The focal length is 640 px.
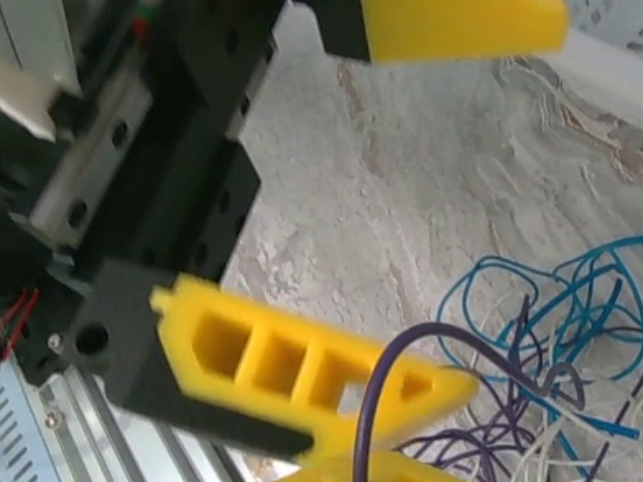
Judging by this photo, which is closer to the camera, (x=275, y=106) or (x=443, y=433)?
(x=443, y=433)

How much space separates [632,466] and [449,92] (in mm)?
230

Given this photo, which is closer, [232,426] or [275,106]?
[232,426]

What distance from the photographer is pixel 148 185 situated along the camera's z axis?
0.149m

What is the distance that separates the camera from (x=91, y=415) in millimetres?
406

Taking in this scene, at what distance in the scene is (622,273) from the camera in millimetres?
300

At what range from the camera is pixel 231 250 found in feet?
0.598

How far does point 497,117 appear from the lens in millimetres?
367

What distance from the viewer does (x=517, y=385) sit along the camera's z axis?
30.0 centimetres

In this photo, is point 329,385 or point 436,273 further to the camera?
point 436,273

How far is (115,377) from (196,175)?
63mm

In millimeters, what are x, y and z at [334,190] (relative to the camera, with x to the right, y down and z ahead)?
(8, -31, 398)

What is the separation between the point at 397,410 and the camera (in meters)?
0.119

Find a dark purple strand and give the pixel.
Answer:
[370,408]

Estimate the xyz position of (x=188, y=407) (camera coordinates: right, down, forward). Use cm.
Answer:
(-2.3, 2.9, 11.4)

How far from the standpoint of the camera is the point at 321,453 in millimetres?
114

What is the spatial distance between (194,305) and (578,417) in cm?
22.6

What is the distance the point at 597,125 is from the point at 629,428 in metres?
0.158
